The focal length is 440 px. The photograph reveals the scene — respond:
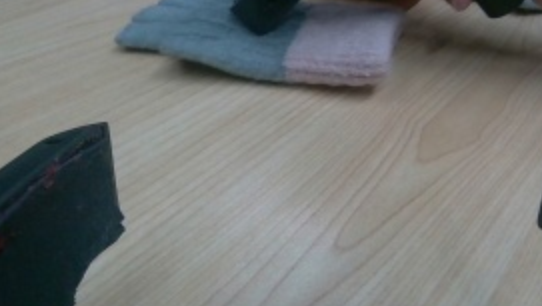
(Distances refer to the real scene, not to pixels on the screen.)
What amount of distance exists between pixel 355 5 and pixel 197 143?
152mm

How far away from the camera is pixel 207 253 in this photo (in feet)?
0.496

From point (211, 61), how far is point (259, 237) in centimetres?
11.0

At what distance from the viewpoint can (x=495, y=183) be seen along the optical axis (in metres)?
0.172

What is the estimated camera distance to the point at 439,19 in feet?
0.924

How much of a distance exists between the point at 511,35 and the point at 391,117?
0.416 ft

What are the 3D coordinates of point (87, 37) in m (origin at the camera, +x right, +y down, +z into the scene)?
(-0.113, -0.072, 0.267)

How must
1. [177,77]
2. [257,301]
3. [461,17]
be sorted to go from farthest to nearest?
[461,17] > [177,77] > [257,301]

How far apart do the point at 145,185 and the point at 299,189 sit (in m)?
0.061

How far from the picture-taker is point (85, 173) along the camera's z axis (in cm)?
7.9

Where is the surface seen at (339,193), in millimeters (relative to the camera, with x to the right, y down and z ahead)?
(27, 15, 170)

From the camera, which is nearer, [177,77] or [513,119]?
[513,119]

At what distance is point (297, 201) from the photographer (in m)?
0.168

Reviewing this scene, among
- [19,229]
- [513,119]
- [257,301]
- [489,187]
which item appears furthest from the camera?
[513,119]

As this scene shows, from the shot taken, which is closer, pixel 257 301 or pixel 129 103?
pixel 257 301

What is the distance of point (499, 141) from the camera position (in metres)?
0.191

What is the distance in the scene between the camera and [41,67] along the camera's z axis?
24.1cm

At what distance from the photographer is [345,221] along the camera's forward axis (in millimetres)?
160

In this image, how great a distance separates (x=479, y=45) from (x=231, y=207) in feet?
0.618

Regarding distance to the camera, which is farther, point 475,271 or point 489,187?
point 489,187

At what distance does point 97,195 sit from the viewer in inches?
3.29

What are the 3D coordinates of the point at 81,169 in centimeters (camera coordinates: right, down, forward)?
(-3.3, 0.3, 7.8)

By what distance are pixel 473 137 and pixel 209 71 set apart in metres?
0.138
